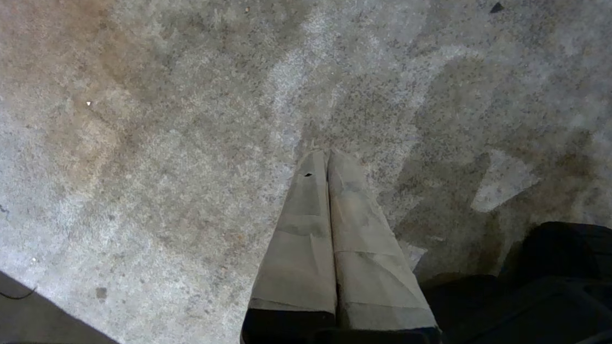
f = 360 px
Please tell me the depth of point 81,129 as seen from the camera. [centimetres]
Maybe 46.3 centimetres.

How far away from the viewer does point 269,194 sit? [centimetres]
Roughly 48.4 centimetres from the viewpoint.

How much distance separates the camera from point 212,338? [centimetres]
Close to 55.7 centimetres.

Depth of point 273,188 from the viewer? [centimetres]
Approximately 48.2 centimetres.

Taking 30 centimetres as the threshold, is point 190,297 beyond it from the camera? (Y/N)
Y

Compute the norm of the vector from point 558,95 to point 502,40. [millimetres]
Estimated: 100 millimetres.

